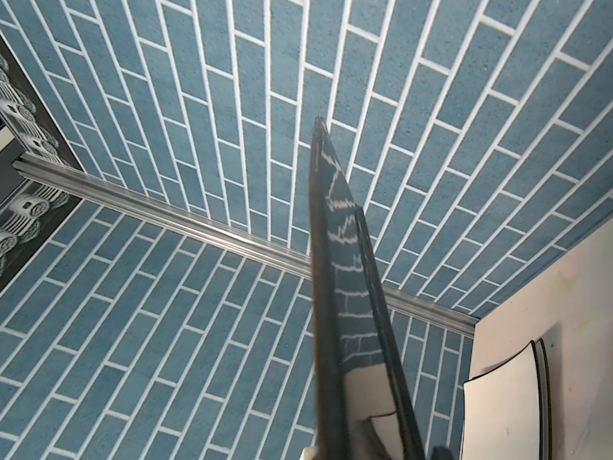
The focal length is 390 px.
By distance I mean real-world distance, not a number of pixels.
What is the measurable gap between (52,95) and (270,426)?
0.604 meters

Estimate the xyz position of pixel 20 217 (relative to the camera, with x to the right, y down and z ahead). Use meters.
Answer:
(-0.510, -0.018, 0.879)

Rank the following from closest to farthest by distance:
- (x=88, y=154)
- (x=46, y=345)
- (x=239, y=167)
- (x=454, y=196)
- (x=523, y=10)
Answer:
(x=523, y=10) < (x=454, y=196) < (x=239, y=167) < (x=46, y=345) < (x=88, y=154)

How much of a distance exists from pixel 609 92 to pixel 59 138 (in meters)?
0.871

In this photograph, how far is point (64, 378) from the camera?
735mm

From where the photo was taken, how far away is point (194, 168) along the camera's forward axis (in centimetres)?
74.0

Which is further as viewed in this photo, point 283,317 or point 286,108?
point 283,317

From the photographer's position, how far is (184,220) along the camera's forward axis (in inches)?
34.36

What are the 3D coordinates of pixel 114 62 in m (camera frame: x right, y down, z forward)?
(-0.245, -0.207, 0.609)

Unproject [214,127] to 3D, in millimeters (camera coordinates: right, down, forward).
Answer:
(-128, -140, 634)

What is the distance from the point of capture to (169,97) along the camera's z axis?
620 mm

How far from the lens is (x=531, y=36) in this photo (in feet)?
1.113

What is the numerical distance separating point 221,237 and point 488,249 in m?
0.534

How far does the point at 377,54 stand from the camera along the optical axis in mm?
426

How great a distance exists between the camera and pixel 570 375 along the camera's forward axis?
0.400 metres

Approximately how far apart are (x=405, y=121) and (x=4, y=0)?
51.4 centimetres

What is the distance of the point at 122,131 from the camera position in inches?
28.87

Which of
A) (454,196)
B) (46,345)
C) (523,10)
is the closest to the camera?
(523,10)

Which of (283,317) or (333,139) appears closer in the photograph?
(333,139)

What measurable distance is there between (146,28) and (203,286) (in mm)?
439

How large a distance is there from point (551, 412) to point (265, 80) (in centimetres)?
51.4

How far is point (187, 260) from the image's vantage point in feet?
2.789

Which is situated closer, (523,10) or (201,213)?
(523,10)
